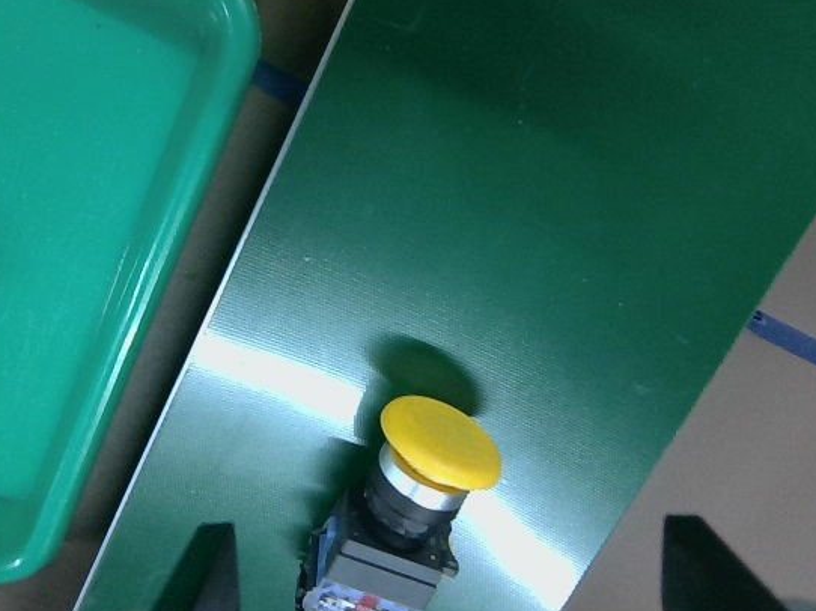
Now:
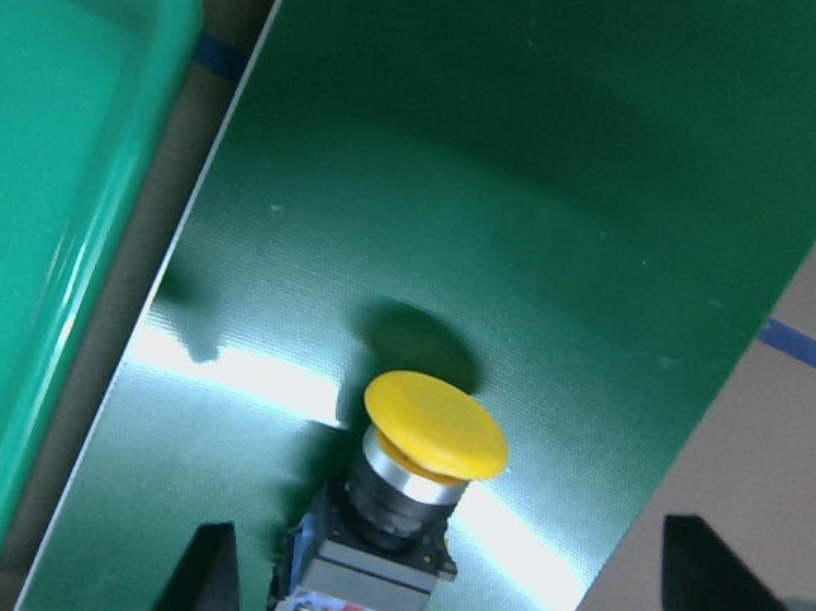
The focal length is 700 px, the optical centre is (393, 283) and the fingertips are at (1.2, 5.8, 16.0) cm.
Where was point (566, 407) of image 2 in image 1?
[555, 427]
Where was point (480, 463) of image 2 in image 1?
[477, 476]
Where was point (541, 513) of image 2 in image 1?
[536, 518]
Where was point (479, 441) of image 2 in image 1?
[477, 457]
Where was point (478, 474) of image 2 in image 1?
[476, 486]
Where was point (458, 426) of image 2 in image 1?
[459, 444]
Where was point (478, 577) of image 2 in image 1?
[480, 572]
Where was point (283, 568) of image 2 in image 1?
[309, 563]
